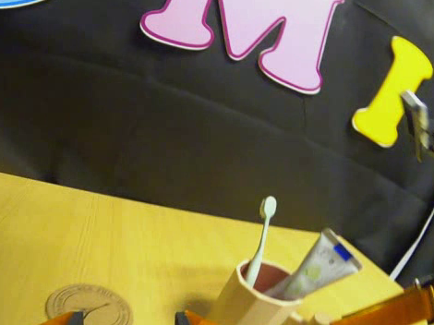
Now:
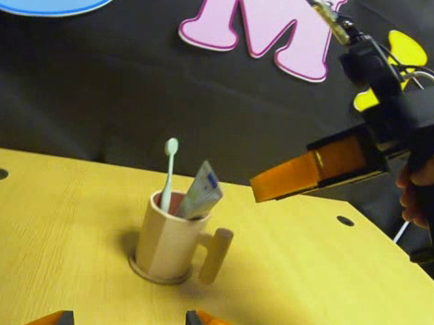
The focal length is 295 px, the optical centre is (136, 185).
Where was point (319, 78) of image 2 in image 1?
[312, 88]
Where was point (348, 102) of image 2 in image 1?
[346, 120]
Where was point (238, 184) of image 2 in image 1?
[210, 214]
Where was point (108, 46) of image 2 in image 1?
[59, 43]
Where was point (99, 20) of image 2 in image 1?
[52, 14]
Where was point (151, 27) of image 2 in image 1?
[110, 20]
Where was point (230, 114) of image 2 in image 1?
[204, 128]
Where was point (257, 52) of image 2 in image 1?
[237, 53]
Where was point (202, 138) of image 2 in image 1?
[171, 160]
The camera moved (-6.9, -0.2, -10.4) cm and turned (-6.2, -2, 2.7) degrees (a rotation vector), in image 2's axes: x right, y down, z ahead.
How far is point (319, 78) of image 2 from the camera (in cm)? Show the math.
Same point in image 1: (312, 88)
Lens distortion: too large to triangulate
Depth by eye ≈ 53.2 cm
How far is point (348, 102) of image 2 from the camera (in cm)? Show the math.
Same point in image 1: (346, 120)
Lens distortion: too large to triangulate
Depth by eye ≈ 57.1 cm
